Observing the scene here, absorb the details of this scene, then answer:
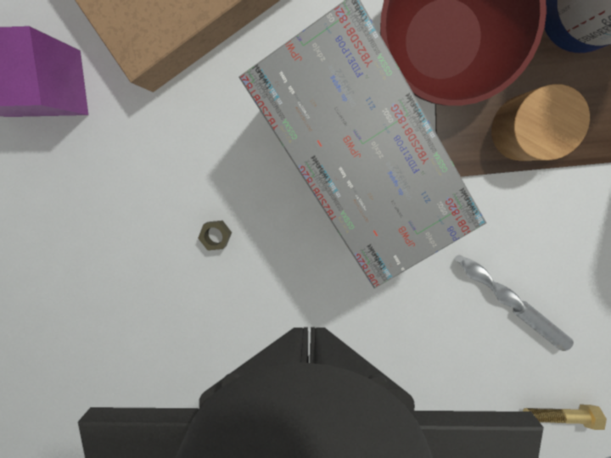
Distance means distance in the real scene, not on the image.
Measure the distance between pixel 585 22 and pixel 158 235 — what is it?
0.294 meters

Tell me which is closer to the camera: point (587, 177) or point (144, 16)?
point (144, 16)

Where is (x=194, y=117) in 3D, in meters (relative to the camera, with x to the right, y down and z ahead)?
(-0.076, -0.077, 0.237)

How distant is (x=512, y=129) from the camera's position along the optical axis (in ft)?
0.666

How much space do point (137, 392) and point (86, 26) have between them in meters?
0.271

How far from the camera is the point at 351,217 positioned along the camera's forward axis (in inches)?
6.59

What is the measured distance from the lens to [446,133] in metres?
0.230

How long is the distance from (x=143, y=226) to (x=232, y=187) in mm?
72

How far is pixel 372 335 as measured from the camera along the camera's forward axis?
261 millimetres

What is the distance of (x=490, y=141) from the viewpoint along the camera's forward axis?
23.0 centimetres

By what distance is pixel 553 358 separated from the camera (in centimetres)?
25.9

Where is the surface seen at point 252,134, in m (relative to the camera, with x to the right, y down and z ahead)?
(-0.037, -0.065, 0.237)

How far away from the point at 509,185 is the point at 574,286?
90 mm

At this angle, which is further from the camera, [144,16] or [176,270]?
[176,270]

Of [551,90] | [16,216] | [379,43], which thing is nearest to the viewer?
[379,43]

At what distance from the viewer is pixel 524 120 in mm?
200

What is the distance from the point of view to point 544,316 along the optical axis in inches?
9.66
